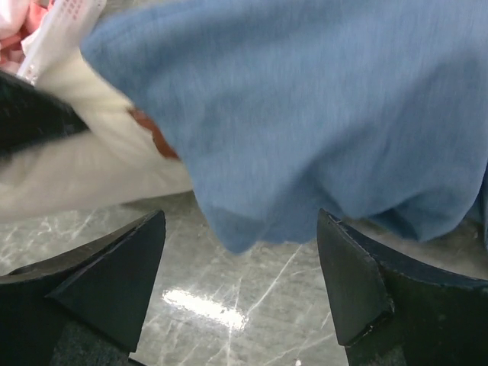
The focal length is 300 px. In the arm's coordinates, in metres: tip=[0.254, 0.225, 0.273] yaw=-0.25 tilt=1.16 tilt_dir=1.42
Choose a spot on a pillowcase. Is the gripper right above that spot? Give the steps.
Pillowcase: pixel (305, 114)
Going straight down, the gripper lands at: (252, 226)
Error right in the picture ≈ 0.035 m
Error up in the picture ≈ 0.054 m
Picture right, in the arm's axes = (cos(yaw), sin(yaw)) = (cos(-0.25), sin(-0.25)) = (0.969, -0.247)
Picture up, in the arm's axes = (-sin(yaw), cos(yaw)) = (0.247, 0.969)
Move = error right · picture right + error up · picture up = 0.035 · (0.969, -0.247) + 0.054 · (0.247, 0.969) = (0.047, 0.044) m
New position = tip + move = (0.254, 0.225) + (0.047, 0.044) = (0.301, 0.269) m
Length of the move = √(0.047² + 0.044²) = 0.064 m
Lined up (within 0.02 m)? 0.064 ≥ 0.02, so no
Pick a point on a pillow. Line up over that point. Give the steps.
Pillow: pixel (100, 168)
Going straight down, the gripper lands at: (252, 226)
Error right in the picture ≈ -0.113 m
Error up in the picture ≈ 0.044 m
Picture right, in the arm's axes = (cos(yaw), sin(yaw)) = (cos(-0.25), sin(-0.25)) = (0.969, -0.247)
Picture up, in the arm's axes = (-sin(yaw), cos(yaw)) = (0.247, 0.969)
Move = error right · picture right + error up · picture up = -0.113 · (0.969, -0.247) + 0.044 · (0.247, 0.969) = (-0.099, 0.071) m
New position = tip + move = (0.254, 0.225) + (-0.099, 0.071) = (0.155, 0.296) m
Length of the move = √((-0.099)² + 0.071²) = 0.122 m
Already lined up (within 0.02 m)? 0.122 ≥ 0.02, so no
